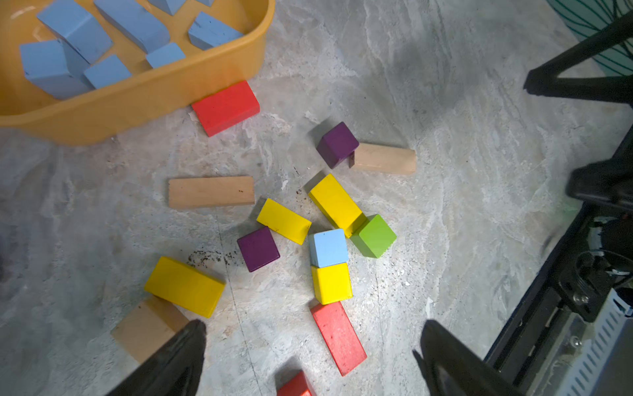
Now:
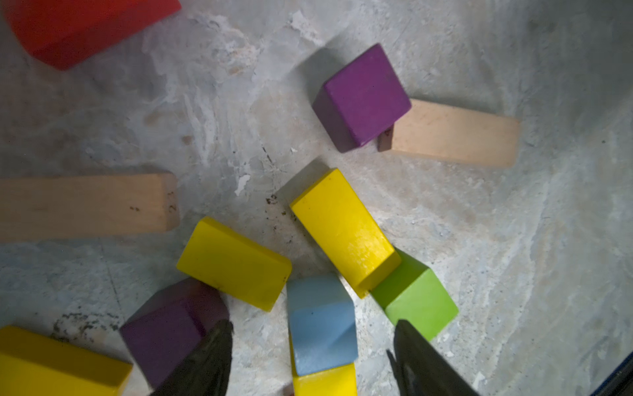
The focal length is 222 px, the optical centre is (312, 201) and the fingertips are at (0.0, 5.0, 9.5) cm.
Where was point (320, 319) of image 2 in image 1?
[328, 237]
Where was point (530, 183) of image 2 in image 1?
[432, 183]
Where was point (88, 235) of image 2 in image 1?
[219, 203]
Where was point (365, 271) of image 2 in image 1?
[348, 222]
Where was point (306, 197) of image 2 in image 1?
[317, 186]
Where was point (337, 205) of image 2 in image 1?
[332, 189]
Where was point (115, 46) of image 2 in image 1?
[231, 127]
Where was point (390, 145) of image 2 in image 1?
[354, 162]
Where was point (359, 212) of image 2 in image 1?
[343, 193]
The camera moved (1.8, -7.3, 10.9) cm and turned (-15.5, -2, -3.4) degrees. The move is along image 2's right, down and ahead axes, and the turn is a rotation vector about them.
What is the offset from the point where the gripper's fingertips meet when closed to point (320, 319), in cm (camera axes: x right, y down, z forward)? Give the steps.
In image 1: (328, 237)
Lens distortion: small
With the camera's turn undone = (328, 237) rotated by (15.5, 2, 3.4) degrees = (335, 178)
Disparity in y = 178 − 319 = -141 px
Pixels from centre = 178 − 201 = -23 px
Depth = (focal length × move down − pixels from centre × move ahead) ÷ disparity = (222 × (-7.3) − (-23) × 10.9) ÷ (-141) = (-1620.6 − (-250.7)) ÷ (-141) = -1369.9 ÷ (-141) = 9.7 cm
Right of the camera ≈ 0.4 cm
Down from the camera ≈ 4.8 cm
Offset = (right, down, depth) − fingertips = (0.4, 4.8, 9.7) − (0.0, 5.0, 9.5) = (0.4, -0.2, 0.2) cm
Between the fingers? yes
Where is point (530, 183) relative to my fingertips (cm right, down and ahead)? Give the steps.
In image 1: (432, 183)
Lens distortion: small
With the camera's turn undone = (432, 183) rotated by (15.5, 2, 3.4) degrees = (452, 127)
Disparity in x = 452 − 530 = -78 px
Pixels from centre = 452 − 312 = 140 px
Depth = (focal length × move right − pixels from centre × move ahead) ÷ disparity = (222 × 1.8 − 140 × 10.9) ÷ (-78) = (399.6 − 1526) ÷ (-78) = -1126.4 ÷ (-78) = 14.4 cm
Right of the camera = (x − centre x) × depth ÷ focal length = (530 − 312) × 14.4 ÷ 222 = 14.1 cm
Down from the camera = (y − centre y) × depth ÷ focal length = (183 − 201) × 14.4 ÷ 222 = -1.2 cm
Offset = (right, down, depth) − fingertips = (14.1, -1.2, 14.4) − (0.0, 5.0, 9.5) = (14.1, -6.2, 4.9) cm
Between the fingers? no
